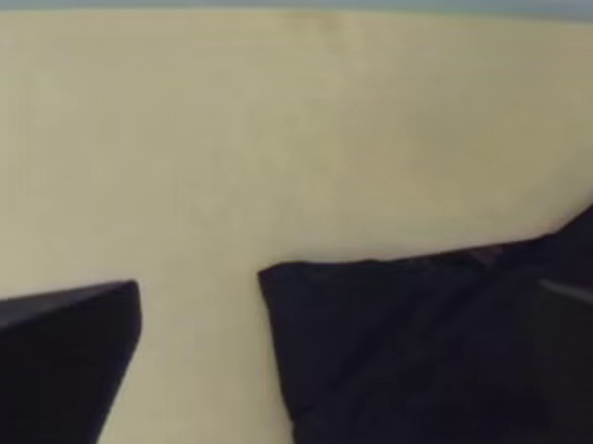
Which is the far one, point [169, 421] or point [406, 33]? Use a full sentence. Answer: Seen from the camera, of point [169, 421] and point [406, 33] the further one is point [406, 33].
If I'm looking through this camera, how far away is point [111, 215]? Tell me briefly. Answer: Judging by eye, point [111, 215] is 39.2 cm from the camera.
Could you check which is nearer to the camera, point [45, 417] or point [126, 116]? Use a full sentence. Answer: Comparing how far point [45, 417] and point [126, 116] are from the camera, the nearer is point [45, 417].
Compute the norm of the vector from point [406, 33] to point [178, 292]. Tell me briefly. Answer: The distance from point [406, 33] to point [178, 292] is 26.2 cm.
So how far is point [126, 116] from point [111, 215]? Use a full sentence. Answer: Measured point to point, point [126, 116] and point [111, 215] are 6.9 cm apart.
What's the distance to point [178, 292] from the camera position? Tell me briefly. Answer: Looking through the camera, point [178, 292] is about 38.4 cm away.
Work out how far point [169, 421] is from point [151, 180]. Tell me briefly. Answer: The distance from point [169, 421] to point [151, 180] is 14.7 cm.
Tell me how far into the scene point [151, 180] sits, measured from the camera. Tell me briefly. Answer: Along the camera's viewing axis, point [151, 180] is 40.6 cm out.
